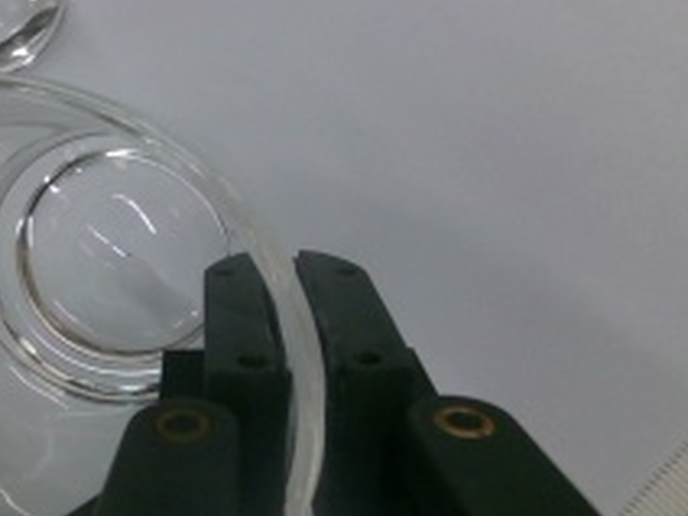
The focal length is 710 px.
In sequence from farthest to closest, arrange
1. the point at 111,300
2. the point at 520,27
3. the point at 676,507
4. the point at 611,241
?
the point at 520,27 > the point at 611,241 > the point at 676,507 > the point at 111,300

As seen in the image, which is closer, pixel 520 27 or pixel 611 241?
pixel 611 241

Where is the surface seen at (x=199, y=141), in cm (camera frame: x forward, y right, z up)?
(22.1, -4.6, 3.7)

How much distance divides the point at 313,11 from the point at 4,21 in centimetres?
10.6

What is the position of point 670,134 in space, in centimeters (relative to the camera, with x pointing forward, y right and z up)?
(23.5, 9.7, 3.7)

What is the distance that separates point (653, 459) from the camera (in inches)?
7.78

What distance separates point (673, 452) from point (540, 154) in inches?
3.58

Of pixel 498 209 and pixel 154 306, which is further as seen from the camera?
pixel 498 209

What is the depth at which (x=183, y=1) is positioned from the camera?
0.241m

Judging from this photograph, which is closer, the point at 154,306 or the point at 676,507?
the point at 154,306

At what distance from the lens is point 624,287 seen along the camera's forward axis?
21.5cm

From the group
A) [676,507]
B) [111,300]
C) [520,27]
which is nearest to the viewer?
[111,300]

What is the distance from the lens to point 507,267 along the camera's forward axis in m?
0.214

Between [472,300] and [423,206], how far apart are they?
0.104 ft

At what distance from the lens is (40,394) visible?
13.8 cm

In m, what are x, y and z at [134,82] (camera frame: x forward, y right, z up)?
(0.227, -0.070, 0.059)

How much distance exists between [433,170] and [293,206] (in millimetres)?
44

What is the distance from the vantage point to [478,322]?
8.16 inches

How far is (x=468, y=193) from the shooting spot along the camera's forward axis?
0.728 ft

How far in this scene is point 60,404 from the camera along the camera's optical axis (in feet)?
0.453

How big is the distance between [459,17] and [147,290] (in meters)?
0.151

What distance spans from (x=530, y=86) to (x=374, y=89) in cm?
4.9

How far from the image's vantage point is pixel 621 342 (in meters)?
0.209
